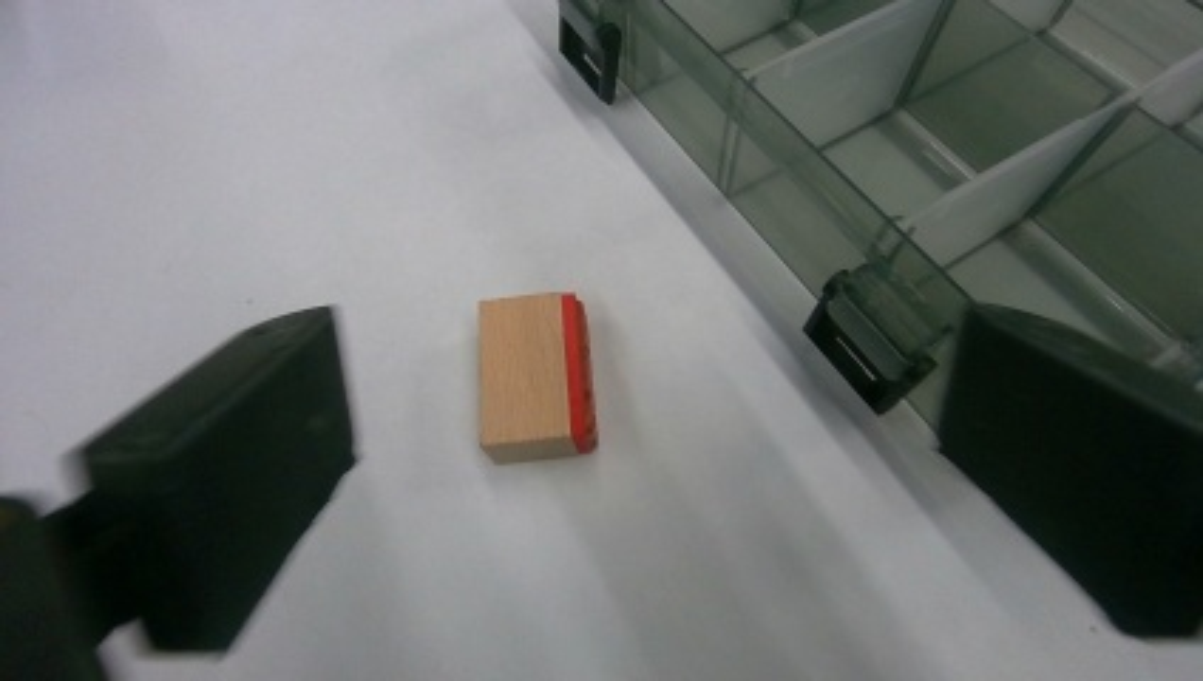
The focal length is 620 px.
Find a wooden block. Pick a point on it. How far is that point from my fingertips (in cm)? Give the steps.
Where the fingertips would meet: pixel (649, 376), depth ≈ 11.2 cm
Wooden block: pixel (537, 381), depth ≈ 13.4 cm
Forward = object depth − fingertip depth = 13.4 − 11.2 = 2.2 cm
Right of the fingertips ≈ -2.2 cm
Down from the fingertips ≈ 0.2 cm
Straight-line distance = √(forward² + right² + down²) = √(2.2² + (-2.2)² + 0.2²) = 3.1 cm
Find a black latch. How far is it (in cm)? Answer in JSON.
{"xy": [591, 41], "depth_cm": 17.1}
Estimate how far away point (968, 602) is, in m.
0.12
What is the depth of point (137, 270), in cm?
17.3
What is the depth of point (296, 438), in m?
0.07
